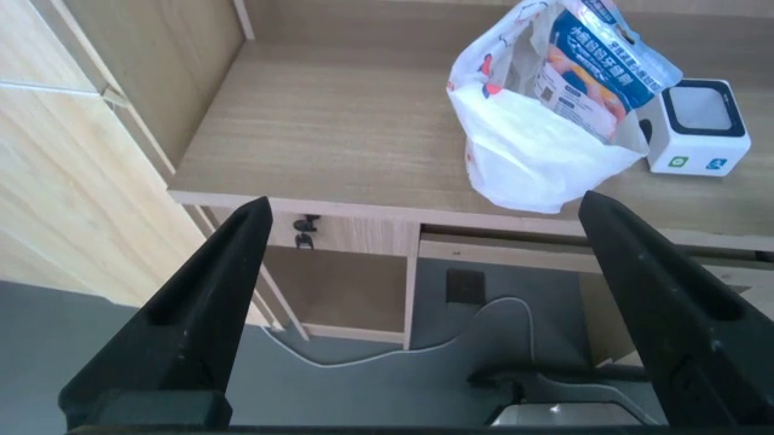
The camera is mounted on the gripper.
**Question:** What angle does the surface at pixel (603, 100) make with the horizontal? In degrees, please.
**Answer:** 89

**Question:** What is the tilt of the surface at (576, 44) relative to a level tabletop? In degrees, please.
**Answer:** 54

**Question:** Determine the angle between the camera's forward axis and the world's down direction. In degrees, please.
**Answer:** 35

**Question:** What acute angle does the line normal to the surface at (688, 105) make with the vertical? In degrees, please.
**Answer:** 8

